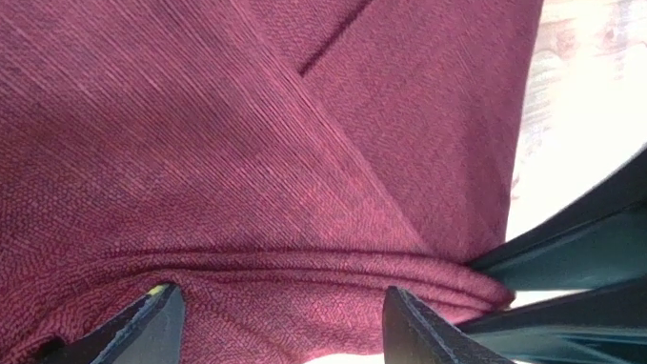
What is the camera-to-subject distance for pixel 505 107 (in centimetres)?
25.5

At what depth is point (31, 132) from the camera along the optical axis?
0.414ft

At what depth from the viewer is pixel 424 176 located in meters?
0.222

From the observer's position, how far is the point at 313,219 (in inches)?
7.08

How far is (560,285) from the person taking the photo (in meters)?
0.240

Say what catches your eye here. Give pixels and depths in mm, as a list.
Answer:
- napkin (90,91): 133 mm

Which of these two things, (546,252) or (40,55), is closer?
(40,55)

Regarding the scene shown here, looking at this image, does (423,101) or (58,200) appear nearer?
(58,200)

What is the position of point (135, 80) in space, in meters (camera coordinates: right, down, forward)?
(-0.043, -0.023, 0.140)

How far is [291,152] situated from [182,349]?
2.38 inches

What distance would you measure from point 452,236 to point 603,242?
0.166 feet

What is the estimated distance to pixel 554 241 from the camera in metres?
0.218

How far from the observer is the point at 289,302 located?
176 mm

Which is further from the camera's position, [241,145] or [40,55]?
[241,145]

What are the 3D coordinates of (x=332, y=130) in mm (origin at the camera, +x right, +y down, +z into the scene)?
(2, -15, 185)

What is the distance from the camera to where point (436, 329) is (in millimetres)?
114

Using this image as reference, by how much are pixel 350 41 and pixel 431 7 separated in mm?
38
